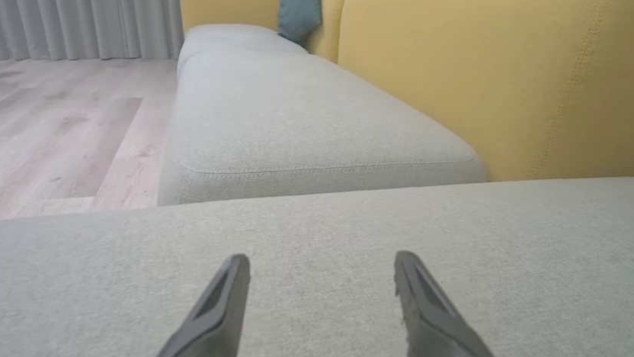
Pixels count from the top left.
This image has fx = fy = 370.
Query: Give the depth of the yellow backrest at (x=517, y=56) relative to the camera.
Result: Approx. 66.6 centimetres.
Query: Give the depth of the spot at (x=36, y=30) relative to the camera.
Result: Approx. 307.6 centimetres.
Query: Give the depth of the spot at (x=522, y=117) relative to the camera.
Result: Approx. 65.2 centimetres.
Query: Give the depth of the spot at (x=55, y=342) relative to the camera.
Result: Approx. 20.3 centimetres.
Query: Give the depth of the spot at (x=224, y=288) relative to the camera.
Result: Approx. 8.5 centimetres.
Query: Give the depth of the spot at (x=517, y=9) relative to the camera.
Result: Approx. 67.1 centimetres.
